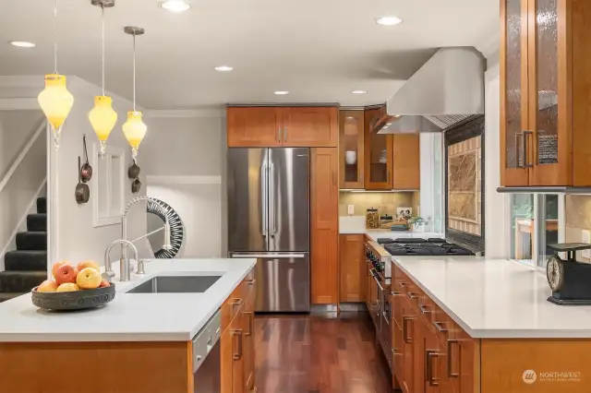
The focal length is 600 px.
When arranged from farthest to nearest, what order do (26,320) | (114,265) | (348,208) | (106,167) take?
(348,208)
(106,167)
(114,265)
(26,320)

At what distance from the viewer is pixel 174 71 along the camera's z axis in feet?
16.3

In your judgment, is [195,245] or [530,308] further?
[195,245]

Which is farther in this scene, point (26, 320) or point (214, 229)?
point (214, 229)

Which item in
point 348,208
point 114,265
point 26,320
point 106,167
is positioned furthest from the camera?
point 348,208

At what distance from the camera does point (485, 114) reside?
13.4 ft

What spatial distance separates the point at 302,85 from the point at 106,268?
3.13 metres

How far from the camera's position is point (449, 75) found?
409 cm

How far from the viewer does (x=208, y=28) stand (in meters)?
3.66

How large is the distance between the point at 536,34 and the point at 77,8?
2.36 m

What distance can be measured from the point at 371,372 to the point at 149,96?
145 inches

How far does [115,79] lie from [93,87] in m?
0.37

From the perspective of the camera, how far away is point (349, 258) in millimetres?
6914

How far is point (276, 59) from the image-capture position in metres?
4.53

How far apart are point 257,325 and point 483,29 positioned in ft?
12.4

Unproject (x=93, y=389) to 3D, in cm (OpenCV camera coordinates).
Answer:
(-71, 68, 210)

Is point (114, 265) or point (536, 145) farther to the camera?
point (114, 265)

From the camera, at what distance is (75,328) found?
2.11m

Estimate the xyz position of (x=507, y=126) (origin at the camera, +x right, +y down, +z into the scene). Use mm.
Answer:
(975, -321, 2756)

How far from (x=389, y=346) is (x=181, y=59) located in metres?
2.64

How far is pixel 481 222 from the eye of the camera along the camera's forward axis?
14.0 feet

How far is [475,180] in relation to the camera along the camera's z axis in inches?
175

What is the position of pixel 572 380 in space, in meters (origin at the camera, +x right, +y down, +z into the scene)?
(0.94, 0.62, 2.02)
